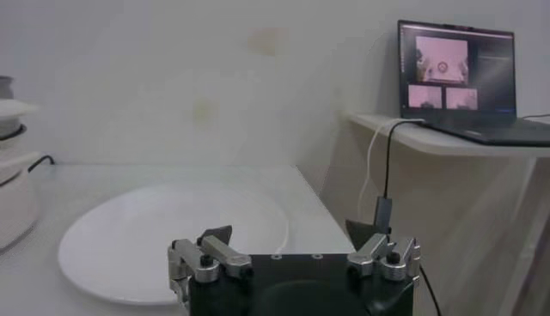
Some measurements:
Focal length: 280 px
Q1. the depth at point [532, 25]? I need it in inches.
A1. About 32.6 inches.

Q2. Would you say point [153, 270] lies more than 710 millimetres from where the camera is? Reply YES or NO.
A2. NO.

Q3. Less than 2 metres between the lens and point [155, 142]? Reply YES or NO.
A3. YES.

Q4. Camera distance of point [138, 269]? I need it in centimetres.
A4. It's roughly 35.8 centimetres from the lens.

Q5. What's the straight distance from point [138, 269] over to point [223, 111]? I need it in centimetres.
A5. Around 47.3 centimetres.

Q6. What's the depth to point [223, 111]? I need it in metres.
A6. It's about 0.743 metres away.

